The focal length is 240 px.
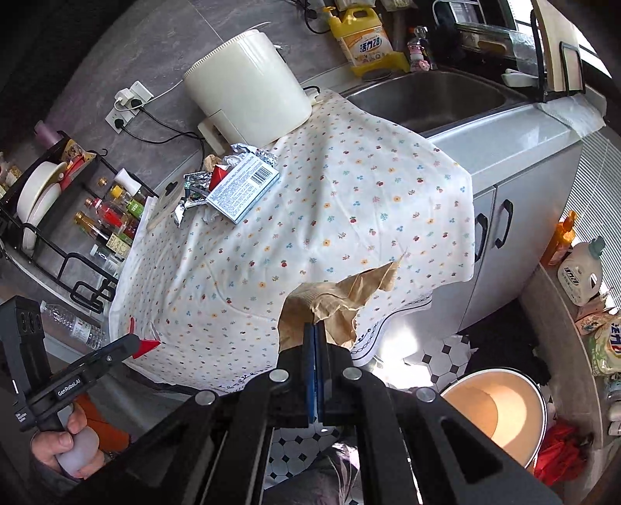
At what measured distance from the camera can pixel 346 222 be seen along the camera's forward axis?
0.245 m

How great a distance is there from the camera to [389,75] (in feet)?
1.445

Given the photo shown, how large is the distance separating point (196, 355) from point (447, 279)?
0.435m

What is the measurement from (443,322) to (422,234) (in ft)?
1.721

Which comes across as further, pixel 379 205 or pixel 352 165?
pixel 352 165

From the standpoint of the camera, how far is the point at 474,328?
0.832m

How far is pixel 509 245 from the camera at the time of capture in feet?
1.208

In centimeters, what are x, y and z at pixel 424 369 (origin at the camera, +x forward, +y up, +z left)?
(88.4, -44.9, -49.4)

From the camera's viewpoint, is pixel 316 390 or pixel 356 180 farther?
pixel 356 180

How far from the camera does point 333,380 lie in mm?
79

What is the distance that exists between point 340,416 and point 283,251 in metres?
0.215

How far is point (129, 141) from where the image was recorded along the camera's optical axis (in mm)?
527

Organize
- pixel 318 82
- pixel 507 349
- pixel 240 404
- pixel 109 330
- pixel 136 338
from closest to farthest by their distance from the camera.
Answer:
pixel 240 404 → pixel 136 338 → pixel 109 330 → pixel 318 82 → pixel 507 349

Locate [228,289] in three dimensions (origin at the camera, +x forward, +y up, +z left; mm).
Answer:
(284, -29, 102)

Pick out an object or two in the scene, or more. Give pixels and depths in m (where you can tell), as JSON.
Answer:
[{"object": "cream round air fryer", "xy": [248, 101], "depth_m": 0.374}, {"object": "white printed cardboard box", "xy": [243, 188], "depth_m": 0.337}, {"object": "flower-dotted white tablecloth", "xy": [330, 202], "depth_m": 0.265}, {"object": "cream round bin", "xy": [501, 412]}, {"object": "crumpled brown paper scrap", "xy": [342, 301], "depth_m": 0.132}]

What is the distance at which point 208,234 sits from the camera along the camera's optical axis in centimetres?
38.5

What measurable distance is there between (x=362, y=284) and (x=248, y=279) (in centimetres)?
17.3

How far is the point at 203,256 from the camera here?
13.83 inches
